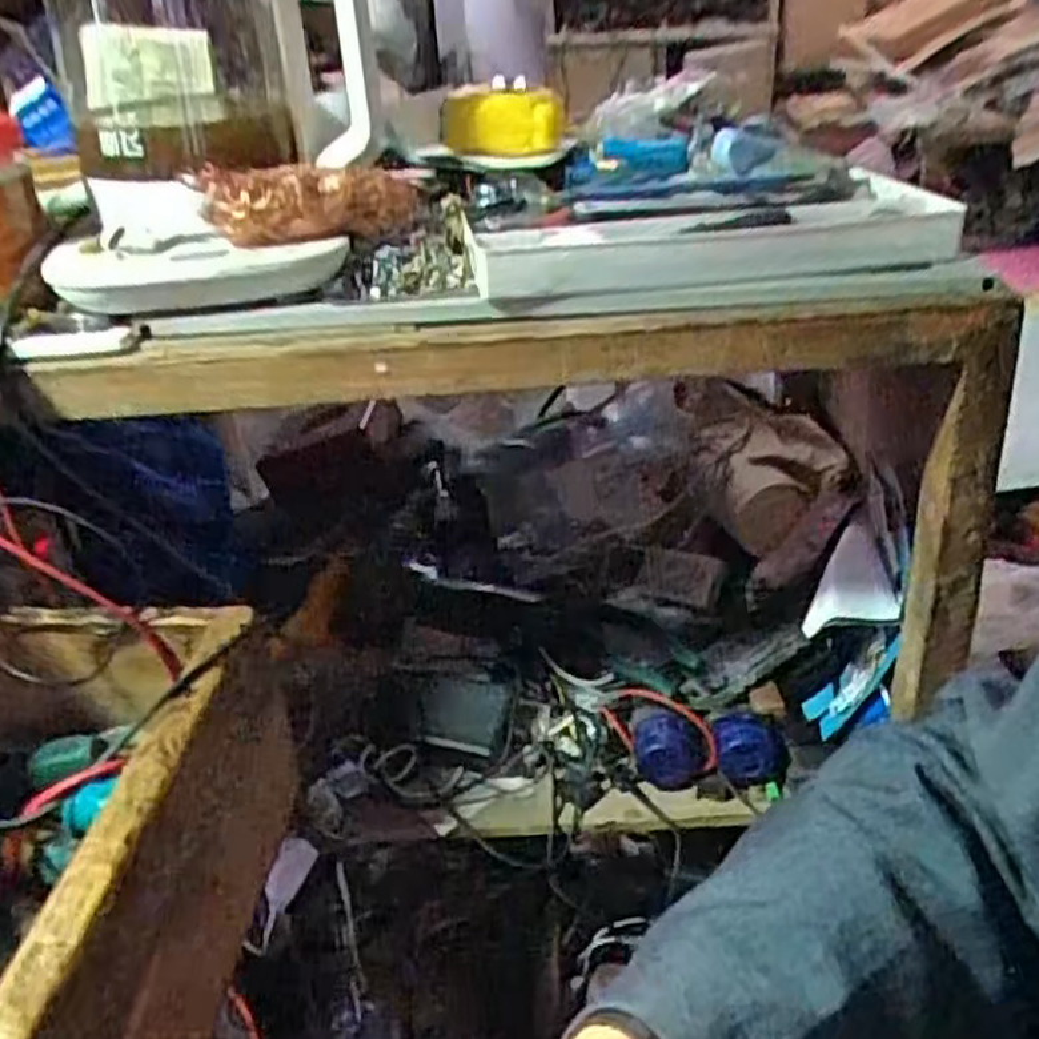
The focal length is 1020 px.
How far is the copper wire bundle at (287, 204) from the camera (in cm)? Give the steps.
Opposite edges: (202, 206), (421, 203)
True size ≈ 12.4 cm
Apparent size = √((421 − 202)² + (206 − 203)²) = 219 px
Distance from the camera = focal length × true size / apparent size = 1020 × 12.4 / 219 = 57.8 cm
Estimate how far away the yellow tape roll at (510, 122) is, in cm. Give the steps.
Opposite edges: (439, 120), (566, 124)
True size ≈ 8.5 cm
Apparent size = √((566 − 439)² + (124 − 120)²) = 127 px
Distance from the camera = focal length × true size / apparent size = 1020 × 8.5 / 127 = 68.3 cm
